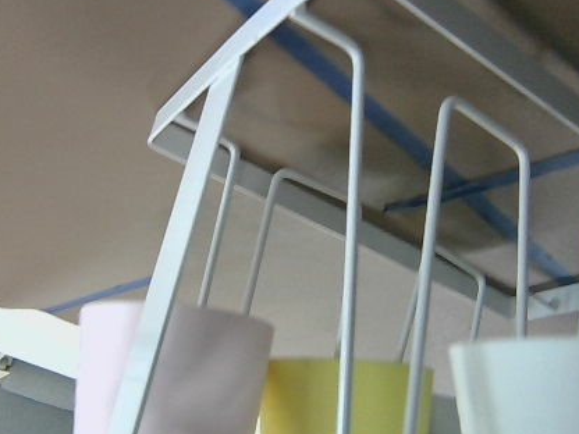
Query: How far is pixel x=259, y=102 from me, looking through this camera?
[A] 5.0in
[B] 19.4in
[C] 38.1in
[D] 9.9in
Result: D
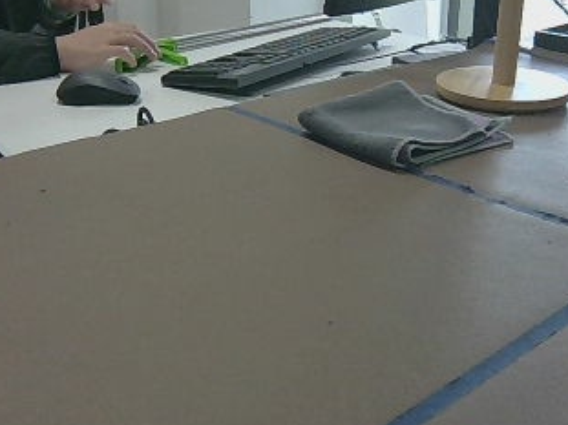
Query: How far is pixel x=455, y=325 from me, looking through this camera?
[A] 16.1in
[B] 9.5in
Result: A
